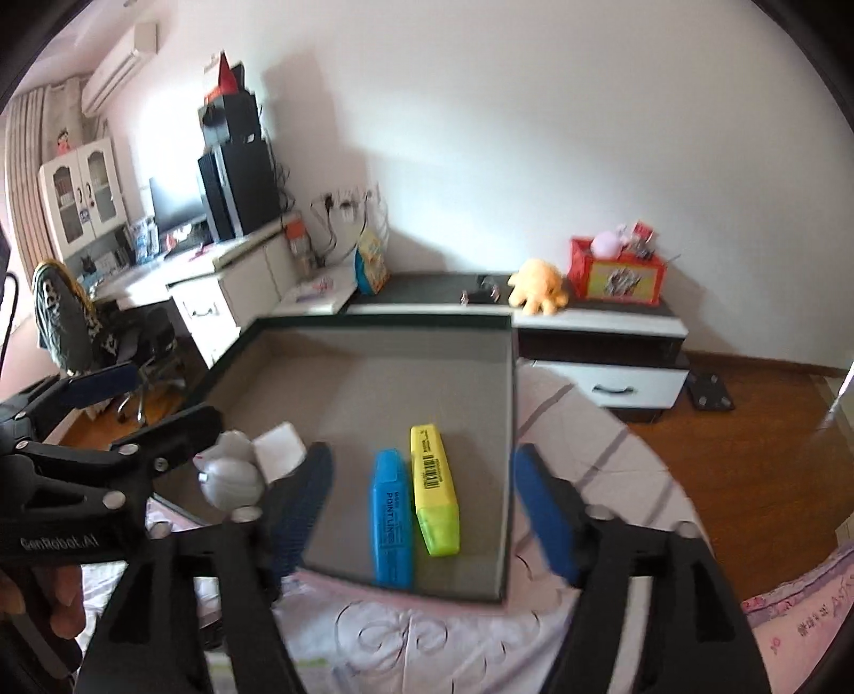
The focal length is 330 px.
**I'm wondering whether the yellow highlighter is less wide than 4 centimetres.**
Yes.

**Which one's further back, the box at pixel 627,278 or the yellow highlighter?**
box

